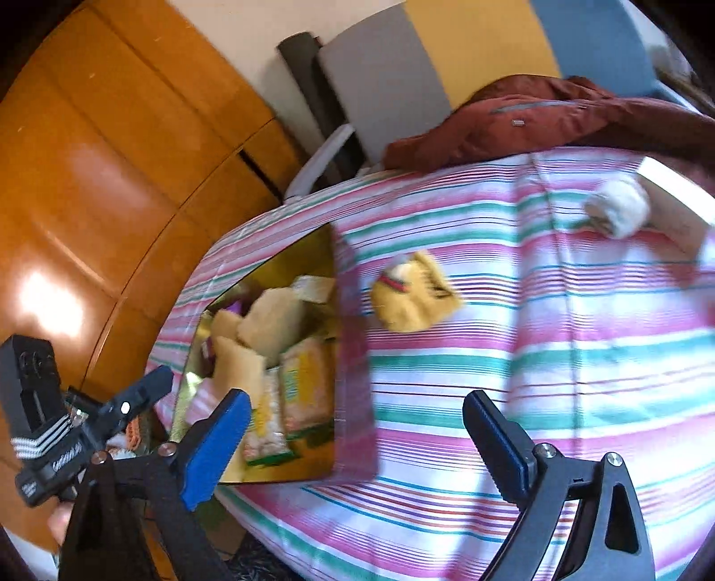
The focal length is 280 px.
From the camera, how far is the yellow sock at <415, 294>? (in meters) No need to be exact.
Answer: Approximately 0.20 m
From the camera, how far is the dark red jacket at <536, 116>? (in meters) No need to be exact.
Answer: Approximately 0.23 m
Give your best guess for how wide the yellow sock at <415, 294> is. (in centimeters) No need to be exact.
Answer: Approximately 6 cm
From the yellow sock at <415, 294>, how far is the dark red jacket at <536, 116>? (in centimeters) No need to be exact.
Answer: Approximately 30 cm
